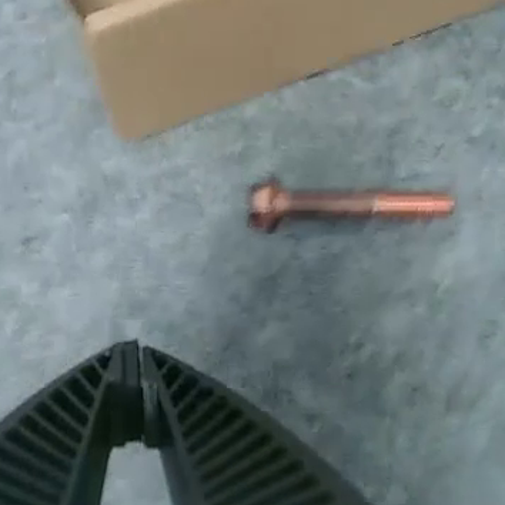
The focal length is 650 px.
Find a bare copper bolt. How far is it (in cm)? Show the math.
Position in the image: (271, 204)
Edge pixels: (249, 203), (436, 218)
Size in pixels = √((436 − 249)² + (218 − 203)²) = 188 px
True size ≈ 5.8 cm
Distance from the camera = focal length × true size ÷ size in pixels = 650 × 5.8 ÷ 188 = 20.1 cm
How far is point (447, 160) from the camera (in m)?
0.208
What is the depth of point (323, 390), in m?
0.189
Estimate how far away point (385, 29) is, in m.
0.218
